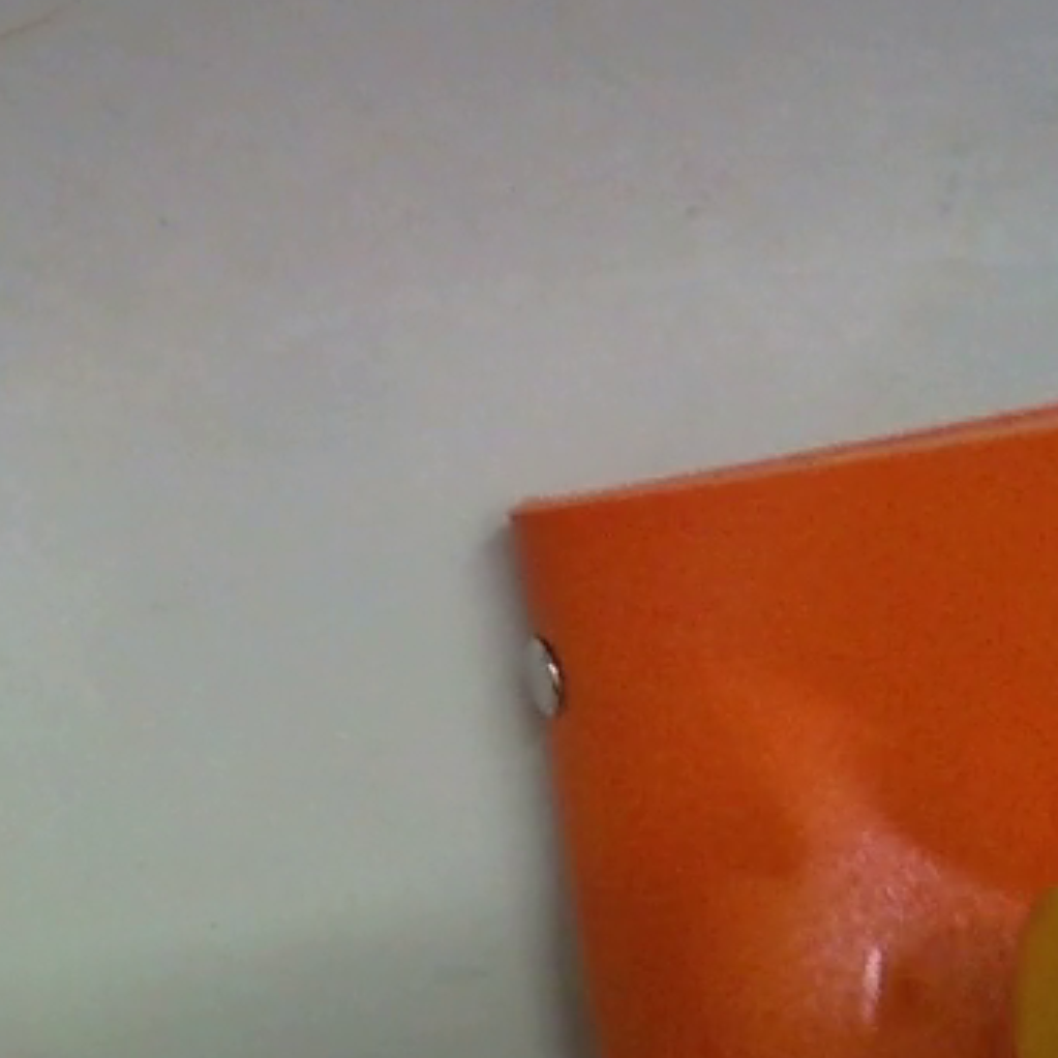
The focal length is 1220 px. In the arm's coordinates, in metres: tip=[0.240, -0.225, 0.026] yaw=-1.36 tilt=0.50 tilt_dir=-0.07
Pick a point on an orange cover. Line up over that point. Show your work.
Orange cover: pixel (898, 687)
Where the gripper would land: (379, 908)
Gap right in the image: about 0.041 m
Gap up in the image: about 0.020 m
Image right, in the arm's axes = (cos(yaw), sin(yaw)) = (cos(-1.36), sin(-1.36)) = (0.209, -0.978)
Image up, in the arm's axes = (-sin(yaw), cos(yaw)) = (0.978, 0.209)
Move = gap right * image right + gap up * image up = 0.041 * (0.209, -0.978) + 0.020 * (0.978, 0.209) = (0.028, -0.036) m
New position = tip + move = (0.240, -0.225) + (0.028, -0.036) = (0.268, -0.261) m
Distance to move = sqrt(0.028^2 + (-0.036)^2) = 0.046 m
Lined up before moving (within 0.02 m)? 0.046 >= 0.02, so no
